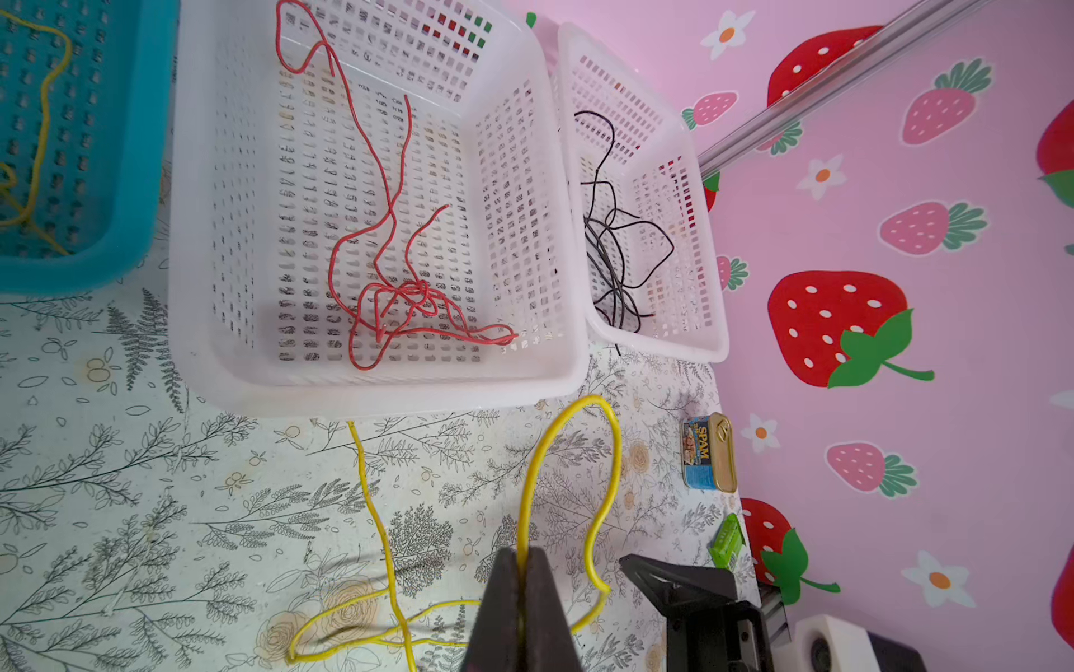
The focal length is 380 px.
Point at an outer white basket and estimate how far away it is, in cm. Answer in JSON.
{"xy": [277, 183], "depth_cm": 29.7}
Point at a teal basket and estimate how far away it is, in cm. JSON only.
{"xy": [98, 192], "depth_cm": 23.6}
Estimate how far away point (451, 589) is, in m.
0.316
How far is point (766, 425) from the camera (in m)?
0.649
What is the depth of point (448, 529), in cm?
32.5
